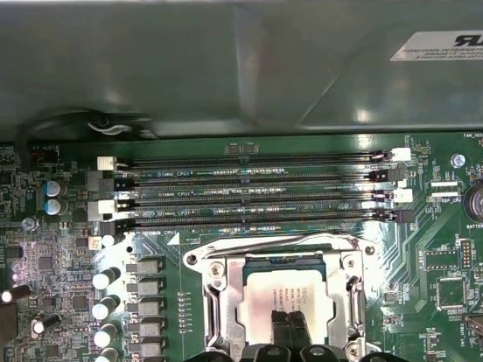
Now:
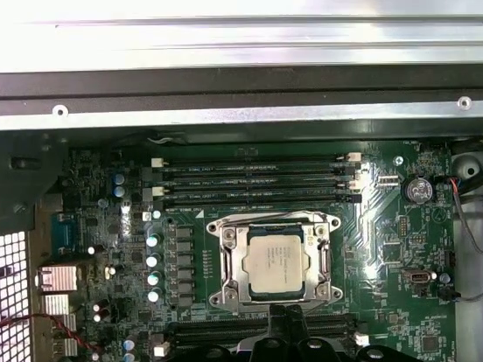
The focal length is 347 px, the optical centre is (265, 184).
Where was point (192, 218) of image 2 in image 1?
[162, 245]
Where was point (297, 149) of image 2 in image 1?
[315, 144]
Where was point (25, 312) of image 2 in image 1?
out of view
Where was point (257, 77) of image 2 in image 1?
moved
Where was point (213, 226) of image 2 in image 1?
[192, 258]
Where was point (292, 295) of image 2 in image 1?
hidden
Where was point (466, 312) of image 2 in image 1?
out of view
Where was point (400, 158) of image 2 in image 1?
[460, 157]
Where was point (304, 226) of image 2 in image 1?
[326, 257]
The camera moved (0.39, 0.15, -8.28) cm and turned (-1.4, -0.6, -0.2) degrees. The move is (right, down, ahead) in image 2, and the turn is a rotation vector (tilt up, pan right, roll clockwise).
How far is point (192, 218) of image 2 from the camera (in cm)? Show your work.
In image 1: (162, 245)
Lens distortion: small
Without the rotation = (162, 245) rotated by (1.4, 0.6, 0.2) degrees = (166, 236)
Shift in x = 166 - 192 = -26 px
Pixels from centre = 166 - 265 = -99 px
Depth = (focal length · move right - pixels from centre · move ahead) / shift = (347 · 0.39 - (-99) · (-8.28)) / (-26) = (135.33 - 819.72) / (-26) = -684.39 / (-26) = 26.3 cm
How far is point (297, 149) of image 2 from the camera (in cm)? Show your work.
In image 1: (315, 144)
Lens distortion: small
Without the rotation = (315, 144) rotated by (1.4, 0.6, 0.2) degrees = (319, 135)
Shift in x = 319 - 297 = 22 px
Pixels from centre = 319 - 265 = 54 px
Depth = (focal length · move right - pixels from centre · move ahead) / shift = (347 · 0.39 - 54 · (-8.28)) / 22 = (135.33 - (-447.12)) / 22 = 582.45 / 22 = 26.5 cm
